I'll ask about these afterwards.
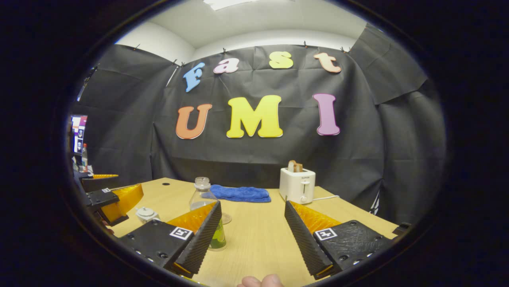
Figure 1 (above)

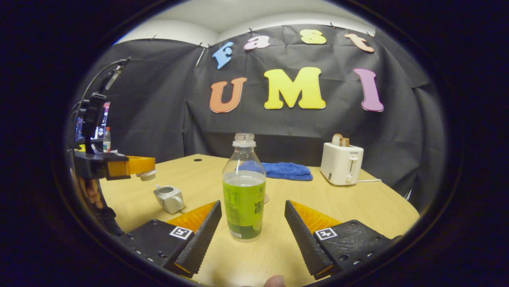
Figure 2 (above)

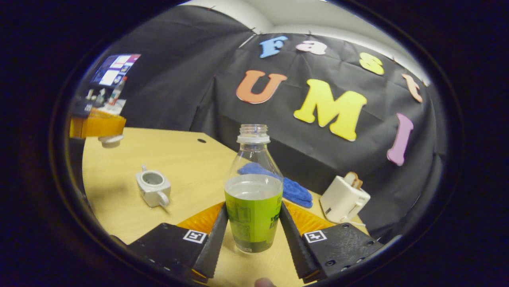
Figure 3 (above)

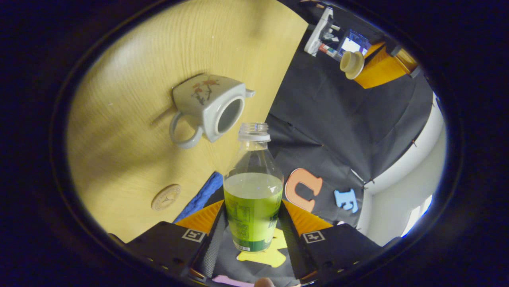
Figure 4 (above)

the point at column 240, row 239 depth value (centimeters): 11.9
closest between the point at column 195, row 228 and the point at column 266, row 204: point at column 195, row 228
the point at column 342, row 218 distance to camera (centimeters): 71.9
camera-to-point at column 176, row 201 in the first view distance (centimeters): 45.1
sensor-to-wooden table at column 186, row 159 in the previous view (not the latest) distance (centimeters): 43.8
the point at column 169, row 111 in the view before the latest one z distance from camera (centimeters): 90.6
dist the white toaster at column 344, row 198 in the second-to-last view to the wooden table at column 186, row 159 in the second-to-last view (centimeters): 56.3
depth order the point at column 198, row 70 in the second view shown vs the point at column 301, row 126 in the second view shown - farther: point at column 198, row 70 in the second view shown
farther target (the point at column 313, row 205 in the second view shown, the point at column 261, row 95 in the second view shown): point at column 261, row 95 in the second view shown
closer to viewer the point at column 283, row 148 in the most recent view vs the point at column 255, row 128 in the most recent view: point at column 255, row 128 in the most recent view
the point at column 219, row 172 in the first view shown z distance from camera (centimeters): 78.3
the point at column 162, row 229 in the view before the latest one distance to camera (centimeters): 6.0
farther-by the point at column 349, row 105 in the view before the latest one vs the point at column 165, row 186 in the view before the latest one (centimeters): 28.5
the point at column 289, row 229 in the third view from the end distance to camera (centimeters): 20.5
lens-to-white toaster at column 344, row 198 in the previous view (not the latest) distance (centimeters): 31.8
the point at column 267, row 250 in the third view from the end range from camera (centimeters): 15.3
